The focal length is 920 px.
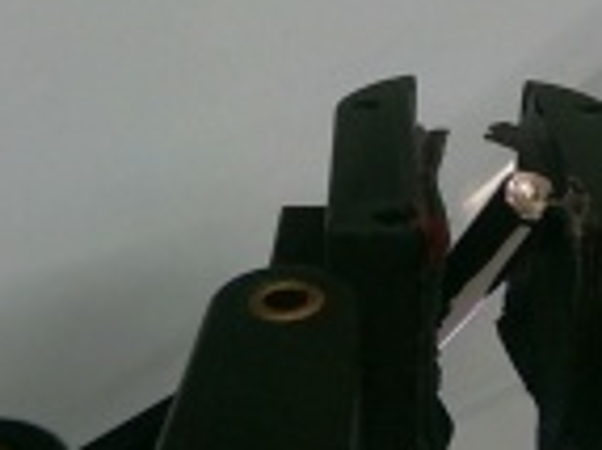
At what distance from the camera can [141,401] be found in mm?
167

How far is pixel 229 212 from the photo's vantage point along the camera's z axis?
7.43 inches

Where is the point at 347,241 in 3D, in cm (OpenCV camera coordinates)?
(0.4, 0.1, 7.8)

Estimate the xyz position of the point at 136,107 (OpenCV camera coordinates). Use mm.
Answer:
(-35, -26, 198)

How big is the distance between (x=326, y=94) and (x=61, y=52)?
5.9cm

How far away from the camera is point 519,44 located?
22.8 centimetres

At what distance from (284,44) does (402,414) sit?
147 millimetres

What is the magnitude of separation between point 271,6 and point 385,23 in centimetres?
2.8

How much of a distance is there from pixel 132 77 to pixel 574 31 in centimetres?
11.5

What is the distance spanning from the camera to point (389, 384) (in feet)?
0.26

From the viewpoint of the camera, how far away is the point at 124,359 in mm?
170

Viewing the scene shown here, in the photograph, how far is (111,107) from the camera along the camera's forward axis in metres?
0.20

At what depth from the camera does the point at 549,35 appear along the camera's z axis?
0.757 feet

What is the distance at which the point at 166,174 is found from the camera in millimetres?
191

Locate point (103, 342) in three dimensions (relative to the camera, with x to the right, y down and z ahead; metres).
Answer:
(-0.035, 0.021, 0.171)

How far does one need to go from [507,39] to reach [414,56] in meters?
0.03

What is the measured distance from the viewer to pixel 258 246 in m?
0.19
